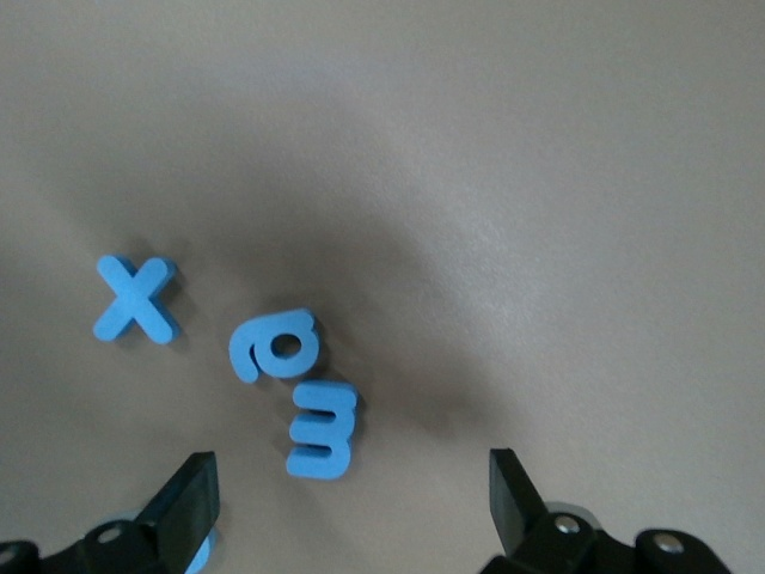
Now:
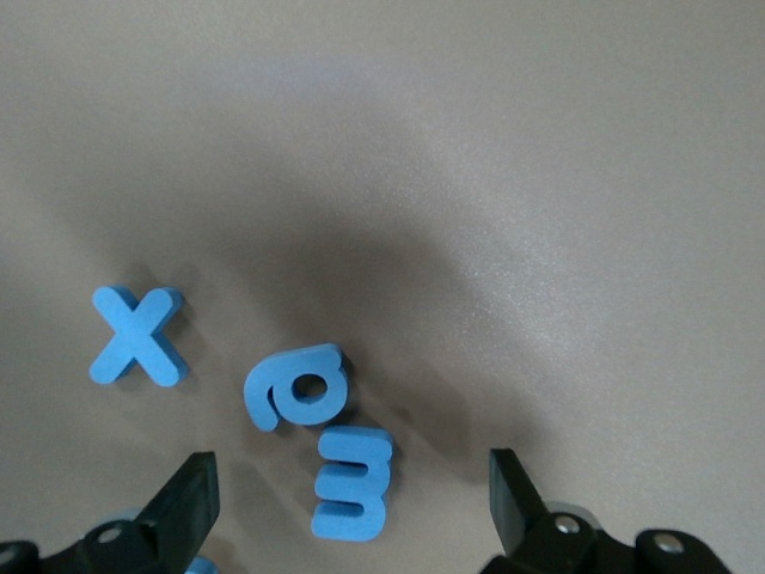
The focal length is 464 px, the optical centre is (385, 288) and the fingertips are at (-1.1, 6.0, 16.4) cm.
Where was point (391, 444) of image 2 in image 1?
[356, 395]
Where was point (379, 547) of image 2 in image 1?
[345, 484]
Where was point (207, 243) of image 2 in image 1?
[199, 220]
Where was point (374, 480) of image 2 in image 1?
[341, 425]
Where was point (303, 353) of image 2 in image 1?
[280, 316]
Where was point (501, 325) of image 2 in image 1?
[451, 295]
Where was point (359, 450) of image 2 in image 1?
[328, 400]
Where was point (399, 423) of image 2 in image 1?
[363, 378]
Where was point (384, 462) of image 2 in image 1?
[349, 411]
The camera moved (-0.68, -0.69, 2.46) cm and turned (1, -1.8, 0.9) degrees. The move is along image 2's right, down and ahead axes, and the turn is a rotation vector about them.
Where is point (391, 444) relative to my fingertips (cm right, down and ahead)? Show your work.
In image 1: (356, 395)
Lens distortion: small
Corrected for the turn = (356, 395) rotated by (-1, 1.8, -0.9) degrees = (372, 404)
Shift in y = 404 - 444 = -40 px
Pixels from centre = 404 - 288 = 116 px
Depth = (focal length × move down - pixels from centre × move ahead) / shift = (464 × (-0.69) - 116 × 2.46) / (-40) = (-320.16 - 285.36) / (-40) = -605.52 / (-40) = 15.1 cm
Right of the camera = (x - centre x) × depth / focal length = (391 - 385) × 15.1 / 464 = 0.2 cm
Down from the camera = (y - centre y) × depth / focal length = (444 - 288) × 15.1 / 464 = 5.1 cm
From the fingertips = (right, down, depth) - fingertips = (0.2, 5.1, 15.1) - (-1.1, 6.0, 16.4) = (1.3, -0.9, -1.3) cm
Between the fingers? maybe
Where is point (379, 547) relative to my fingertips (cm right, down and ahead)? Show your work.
In image 1: (345, 484)
Lens distortion: small
Corrected for the turn = (345, 484) rotated by (-1, 1.8, -0.9) degrees = (363, 494)
Shift in y = 494 - 547 = -53 px
Pixels from centre = 494 - 288 = 206 px
Depth = (focal length × move down - pixels from centre × move ahead) / shift = (464 × (-0.69) - 206 × 2.46) / (-53) = (-320.16 - 506.76) / (-53) = -826.92 / (-53) = 15.6 cm
Right of the camera = (x - centre x) × depth / focal length = (379 - 385) × 15.6 / 464 = -0.2 cm
Down from the camera = (y - centre y) × depth / focal length = (547 - 288) × 15.6 / 464 = 8.7 cm
From the fingertips = (right, down, depth) - fingertips = (-0.2, 8.7, 15.6) - (-1.1, 6.0, 16.4) = (0.9, 2.7, -0.8) cm
Between the fingers? no
